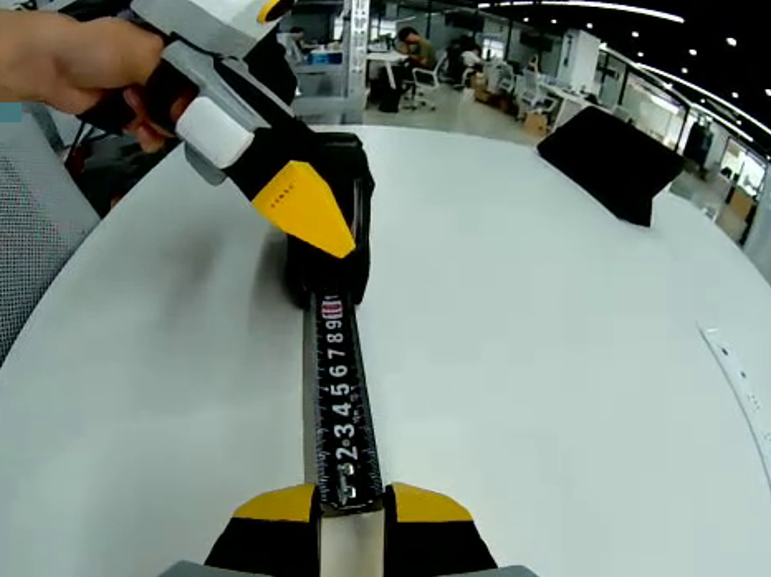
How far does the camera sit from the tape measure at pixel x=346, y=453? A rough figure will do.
12 cm or so.

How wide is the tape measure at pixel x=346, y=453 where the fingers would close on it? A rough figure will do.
About 2 cm.

